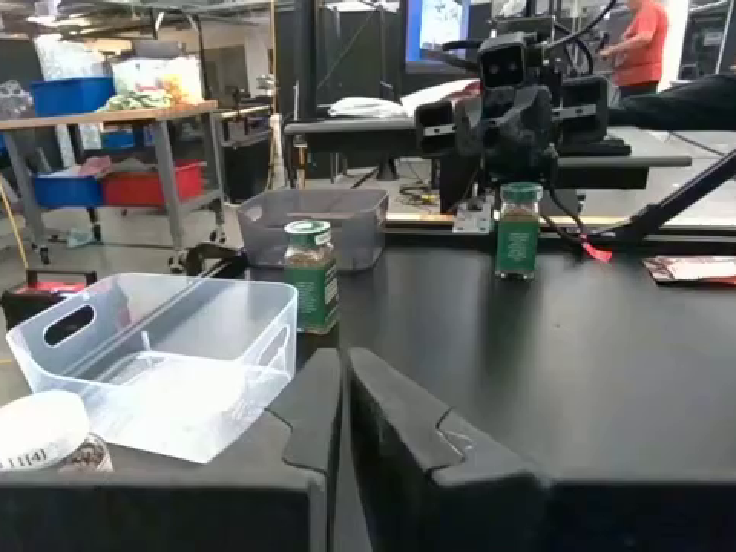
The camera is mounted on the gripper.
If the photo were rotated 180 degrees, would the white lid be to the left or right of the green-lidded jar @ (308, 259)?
right
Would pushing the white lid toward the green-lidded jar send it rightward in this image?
yes
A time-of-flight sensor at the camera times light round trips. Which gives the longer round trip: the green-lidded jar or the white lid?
the green-lidded jar
